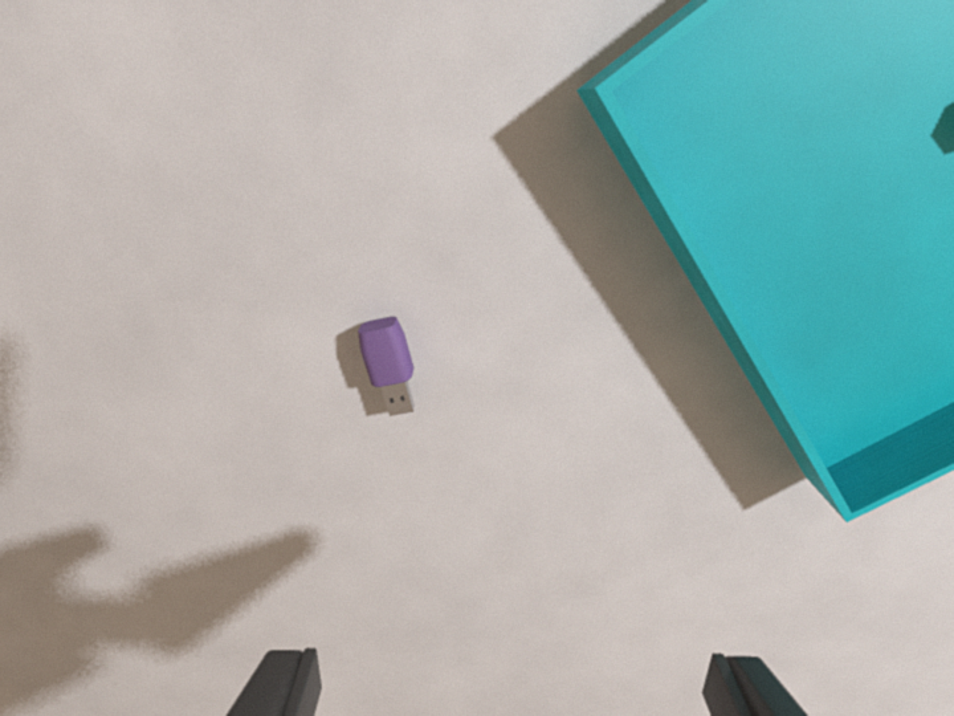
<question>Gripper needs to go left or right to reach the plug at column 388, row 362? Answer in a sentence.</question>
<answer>That's left.</answer>
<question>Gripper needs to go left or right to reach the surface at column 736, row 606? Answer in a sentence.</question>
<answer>That's right.</answer>
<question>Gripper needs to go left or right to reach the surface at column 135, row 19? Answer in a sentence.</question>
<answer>That's left.</answer>
